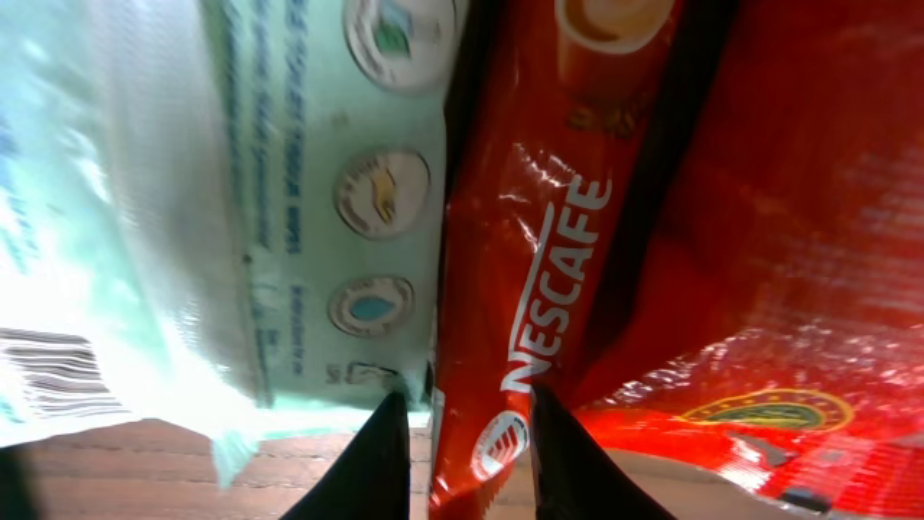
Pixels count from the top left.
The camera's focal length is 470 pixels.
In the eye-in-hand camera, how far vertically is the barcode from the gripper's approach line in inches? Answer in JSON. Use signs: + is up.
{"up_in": 1}
